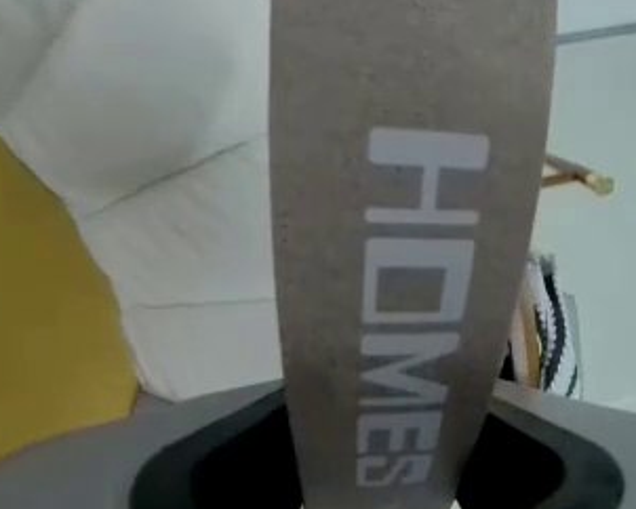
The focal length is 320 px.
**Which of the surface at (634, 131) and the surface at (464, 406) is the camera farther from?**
the surface at (634, 131)

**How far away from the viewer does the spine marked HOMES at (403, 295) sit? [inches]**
2.3 in

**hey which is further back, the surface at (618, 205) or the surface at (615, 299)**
the surface at (615, 299)

